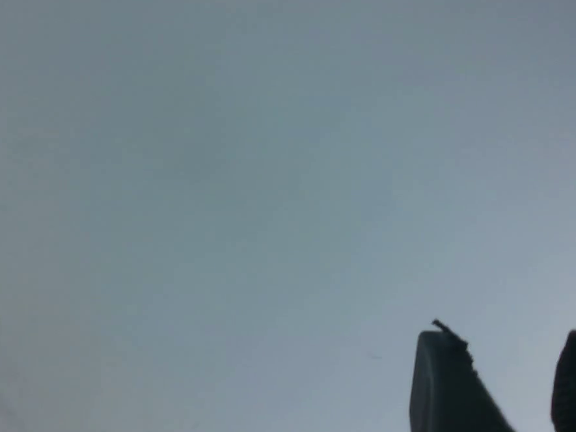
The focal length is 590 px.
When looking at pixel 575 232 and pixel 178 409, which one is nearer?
pixel 575 232

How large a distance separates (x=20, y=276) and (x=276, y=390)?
0.340 meters

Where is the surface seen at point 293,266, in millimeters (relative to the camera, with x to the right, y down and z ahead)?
(6, 57, 657)

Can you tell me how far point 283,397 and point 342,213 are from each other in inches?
9.76

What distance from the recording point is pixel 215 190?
63.9cm

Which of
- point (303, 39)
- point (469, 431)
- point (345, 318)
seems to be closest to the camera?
point (469, 431)

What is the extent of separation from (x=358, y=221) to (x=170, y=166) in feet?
0.698

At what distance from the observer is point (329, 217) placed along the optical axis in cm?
63.2

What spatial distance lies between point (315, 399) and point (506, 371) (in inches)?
8.77

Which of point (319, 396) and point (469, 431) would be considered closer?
point (469, 431)

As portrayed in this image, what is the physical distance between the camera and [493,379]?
64.8 centimetres

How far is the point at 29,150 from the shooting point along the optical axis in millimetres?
649

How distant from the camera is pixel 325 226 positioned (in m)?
0.635

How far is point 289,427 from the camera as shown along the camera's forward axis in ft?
2.370

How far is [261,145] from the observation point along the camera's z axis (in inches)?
24.36

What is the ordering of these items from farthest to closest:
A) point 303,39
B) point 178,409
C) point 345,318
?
point 178,409 → point 345,318 → point 303,39

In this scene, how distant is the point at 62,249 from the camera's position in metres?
0.686

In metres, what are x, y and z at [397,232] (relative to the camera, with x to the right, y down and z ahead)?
(0.117, 0.018, 0.629)

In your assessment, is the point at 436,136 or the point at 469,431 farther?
the point at 436,136

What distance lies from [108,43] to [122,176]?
0.460ft

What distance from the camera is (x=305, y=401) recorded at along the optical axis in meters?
0.714

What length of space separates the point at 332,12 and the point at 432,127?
0.155 m

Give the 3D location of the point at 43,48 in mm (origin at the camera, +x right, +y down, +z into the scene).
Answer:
(-253, -174, 611)
